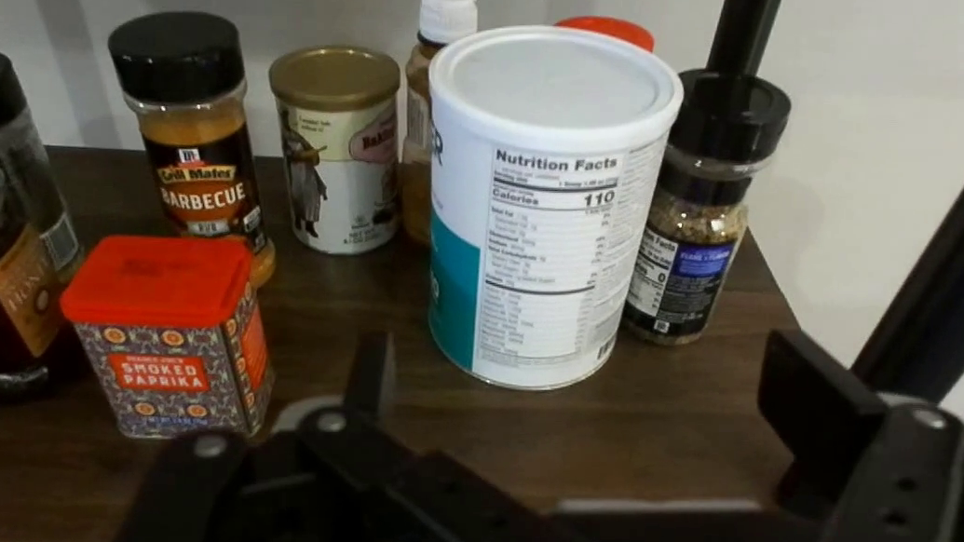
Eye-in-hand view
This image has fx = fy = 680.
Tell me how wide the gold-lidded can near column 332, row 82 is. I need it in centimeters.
My estimate is 6.3 cm.

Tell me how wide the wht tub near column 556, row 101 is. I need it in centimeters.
My estimate is 9.3 cm.

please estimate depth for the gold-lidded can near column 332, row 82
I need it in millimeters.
Depth: 359 mm.

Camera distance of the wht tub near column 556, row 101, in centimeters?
It's 26.8 cm away.

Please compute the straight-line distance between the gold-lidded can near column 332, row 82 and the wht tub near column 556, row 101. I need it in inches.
That's roughly 5.6 in.

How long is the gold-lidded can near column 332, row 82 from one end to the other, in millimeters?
Looks like 118 mm.

